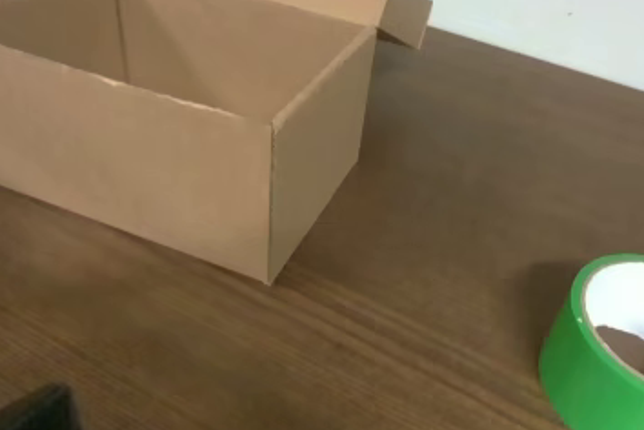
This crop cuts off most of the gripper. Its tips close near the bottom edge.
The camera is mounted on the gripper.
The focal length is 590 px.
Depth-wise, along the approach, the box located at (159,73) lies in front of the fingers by 36 centimeters.
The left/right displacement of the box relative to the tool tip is 16 centimeters to the left.
